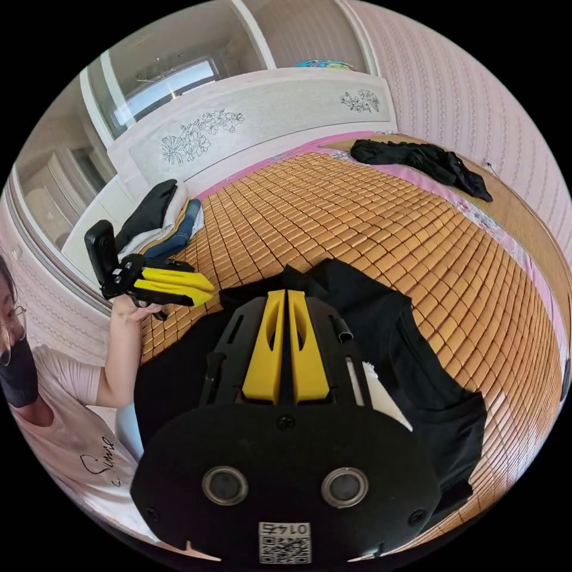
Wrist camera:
The range from the camera to the spot at column 270, row 270 is 343 mm.
The range from the camera to the spot at column 310, row 206 is 440 mm.
The range from the camera to the spot at column 332, row 269 is 281 mm.
